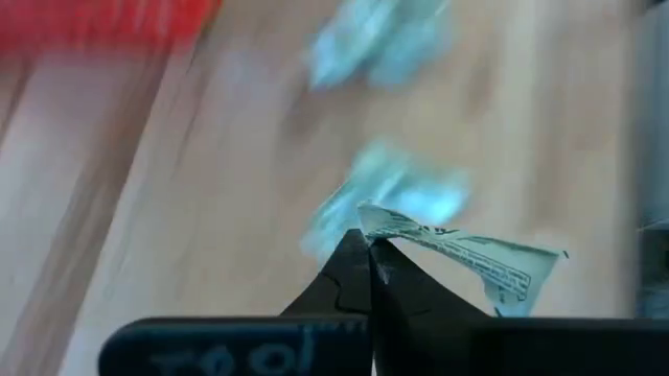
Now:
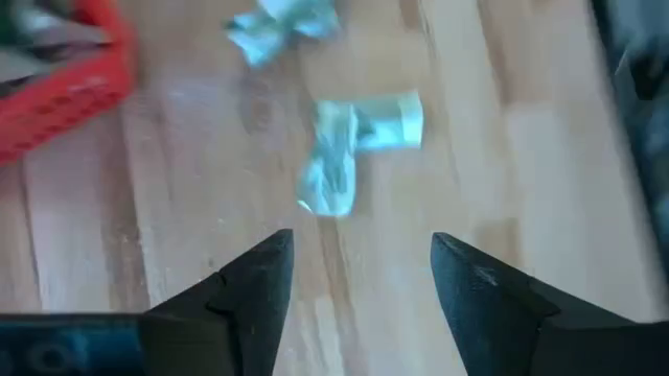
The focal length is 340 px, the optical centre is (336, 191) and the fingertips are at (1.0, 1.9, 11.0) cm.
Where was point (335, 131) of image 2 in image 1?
[375, 170]
